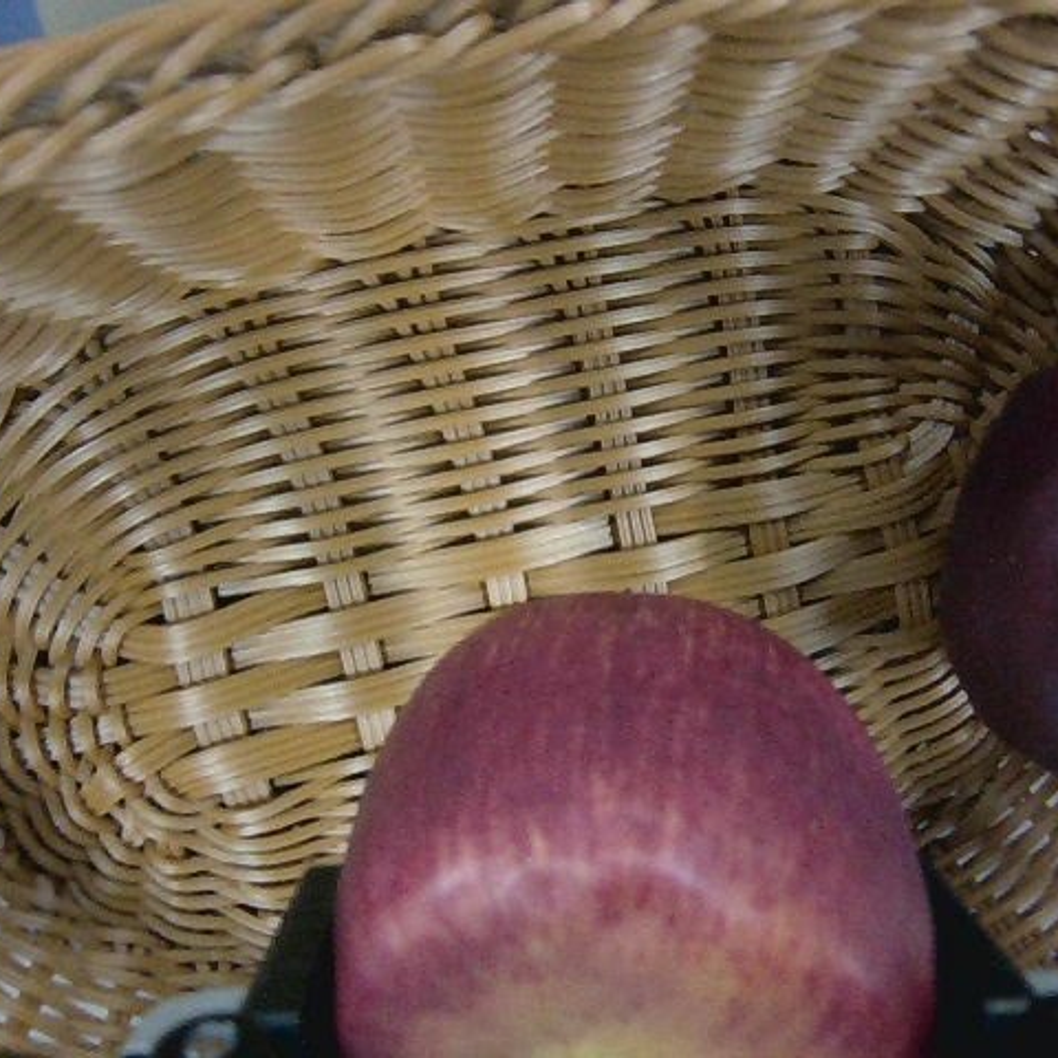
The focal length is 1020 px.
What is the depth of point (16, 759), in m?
0.222
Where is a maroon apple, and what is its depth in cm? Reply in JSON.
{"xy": [631, 843], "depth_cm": 12.0}
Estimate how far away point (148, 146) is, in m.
0.148
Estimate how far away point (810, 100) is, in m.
0.188
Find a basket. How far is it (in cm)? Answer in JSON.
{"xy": [278, 340], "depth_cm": 20.8}
